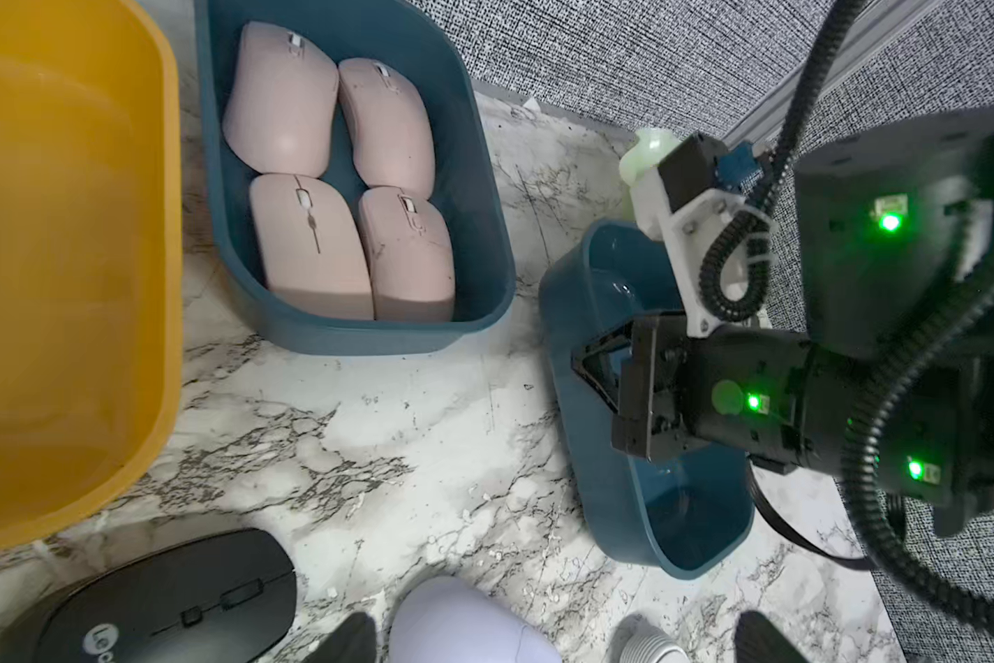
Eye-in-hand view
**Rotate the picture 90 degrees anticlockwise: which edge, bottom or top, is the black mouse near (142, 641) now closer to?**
bottom

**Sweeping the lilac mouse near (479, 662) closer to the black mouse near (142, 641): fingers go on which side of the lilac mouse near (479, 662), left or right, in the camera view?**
right

